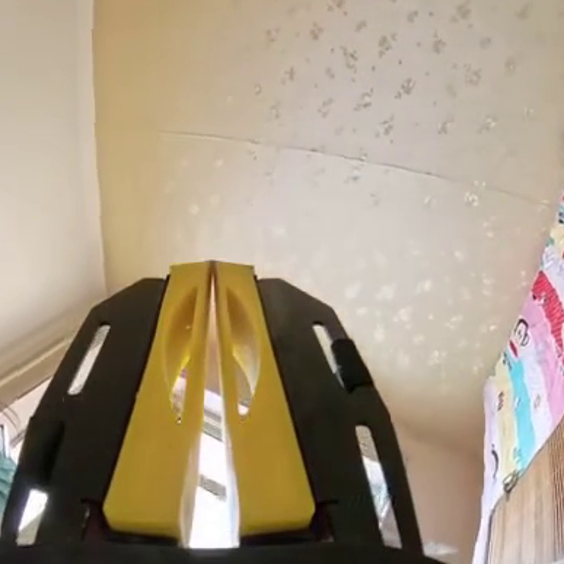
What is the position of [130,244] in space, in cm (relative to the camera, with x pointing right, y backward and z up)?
(-99.9, -256.2, 25.1)

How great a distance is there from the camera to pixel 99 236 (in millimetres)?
2642

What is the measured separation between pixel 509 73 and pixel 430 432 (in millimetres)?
1902

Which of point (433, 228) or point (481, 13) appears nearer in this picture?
point (481, 13)

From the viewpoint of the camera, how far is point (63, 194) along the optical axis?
7.191ft

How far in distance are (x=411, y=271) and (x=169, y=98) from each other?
1.49 m

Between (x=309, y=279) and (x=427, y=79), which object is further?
(x=309, y=279)

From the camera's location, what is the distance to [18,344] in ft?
7.44

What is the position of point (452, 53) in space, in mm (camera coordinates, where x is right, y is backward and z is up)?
(701, -1405, 873)

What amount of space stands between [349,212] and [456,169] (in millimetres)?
527

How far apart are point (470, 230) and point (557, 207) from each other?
0.40m

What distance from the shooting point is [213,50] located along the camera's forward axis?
172.9 centimetres

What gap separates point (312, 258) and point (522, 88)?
4.093 ft

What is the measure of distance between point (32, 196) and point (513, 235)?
245.0 centimetres

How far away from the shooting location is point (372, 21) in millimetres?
1445

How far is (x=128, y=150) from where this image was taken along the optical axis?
7.203ft

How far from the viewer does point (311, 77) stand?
5.419 feet

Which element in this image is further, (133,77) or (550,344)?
(133,77)

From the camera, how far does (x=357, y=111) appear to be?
1.66 metres

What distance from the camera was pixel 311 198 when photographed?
194.3 centimetres

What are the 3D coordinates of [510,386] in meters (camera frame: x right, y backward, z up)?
(1.012, -1.638, -0.449)
